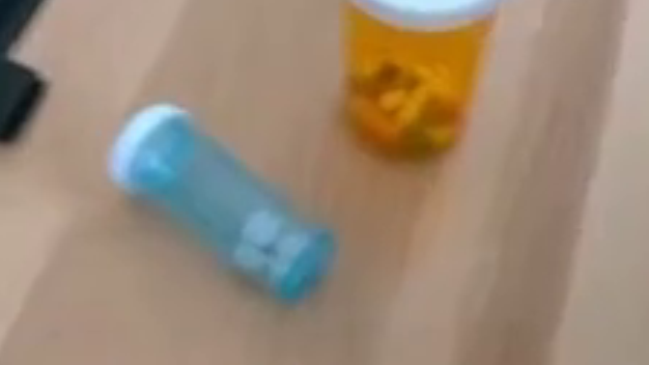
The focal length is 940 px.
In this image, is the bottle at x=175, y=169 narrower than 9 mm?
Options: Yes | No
No
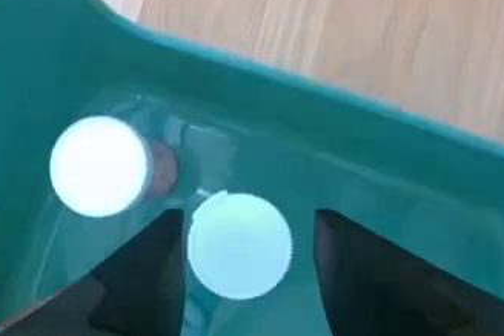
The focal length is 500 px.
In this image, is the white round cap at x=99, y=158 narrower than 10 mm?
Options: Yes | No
No
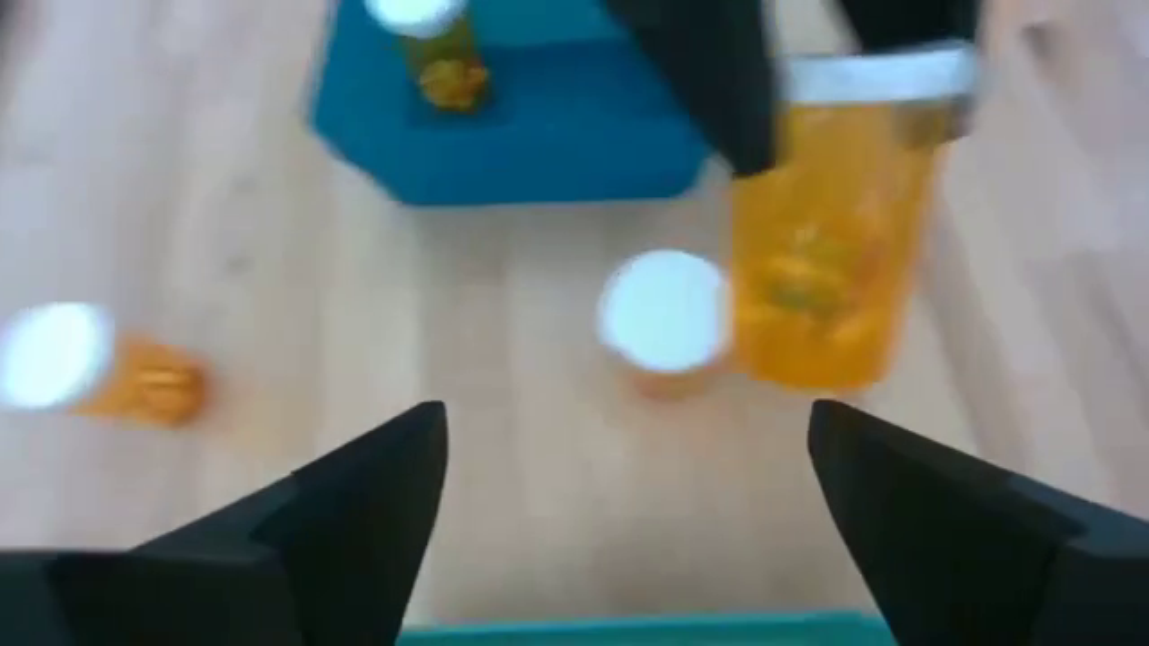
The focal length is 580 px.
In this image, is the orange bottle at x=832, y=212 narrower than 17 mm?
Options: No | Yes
No
